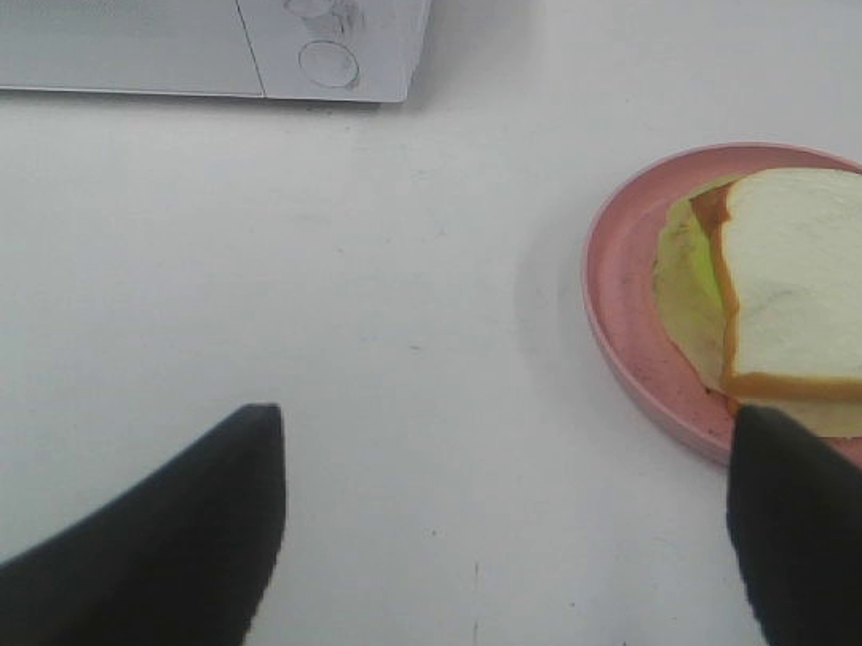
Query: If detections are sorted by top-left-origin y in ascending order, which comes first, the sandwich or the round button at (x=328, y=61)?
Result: the round button
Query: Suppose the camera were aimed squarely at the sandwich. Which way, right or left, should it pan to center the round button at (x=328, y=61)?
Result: left
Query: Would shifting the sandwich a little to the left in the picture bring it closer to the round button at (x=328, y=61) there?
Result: yes
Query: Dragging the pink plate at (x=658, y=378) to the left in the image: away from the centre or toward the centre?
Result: toward the centre
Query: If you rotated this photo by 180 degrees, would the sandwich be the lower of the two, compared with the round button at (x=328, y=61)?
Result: no
